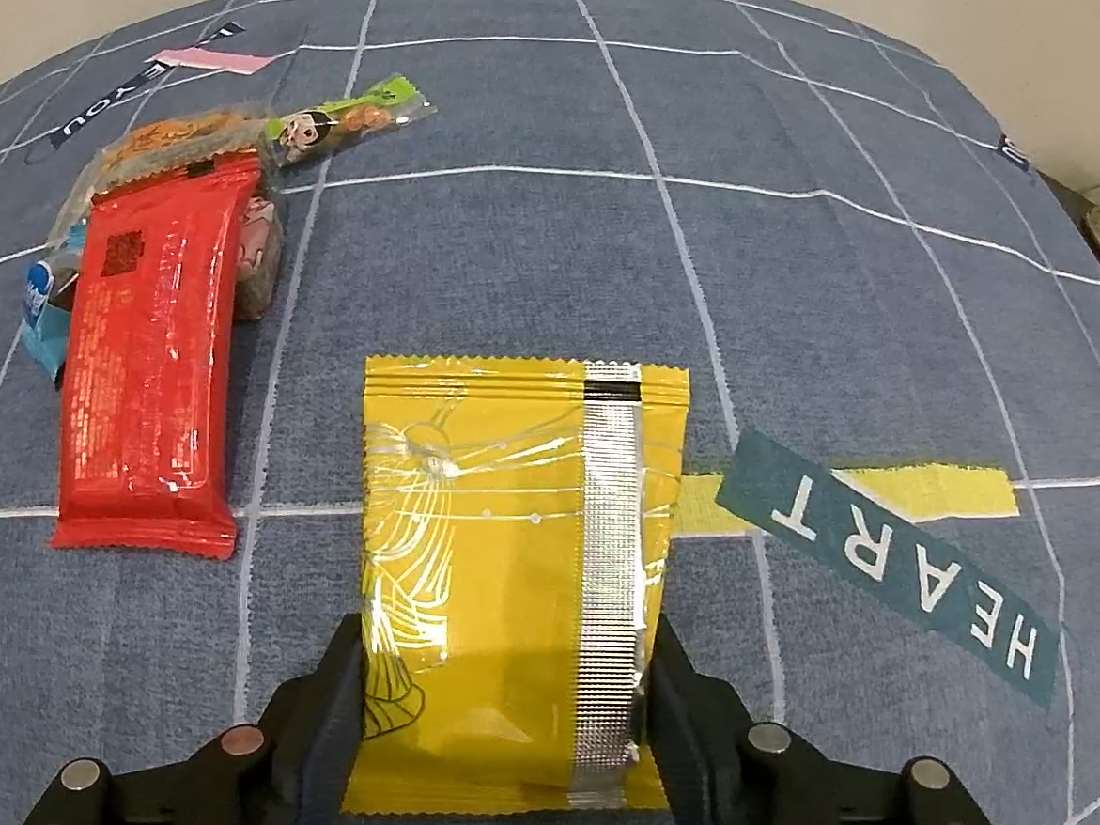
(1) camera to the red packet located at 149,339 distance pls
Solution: 13 cm
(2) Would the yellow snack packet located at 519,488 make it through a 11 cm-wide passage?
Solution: yes
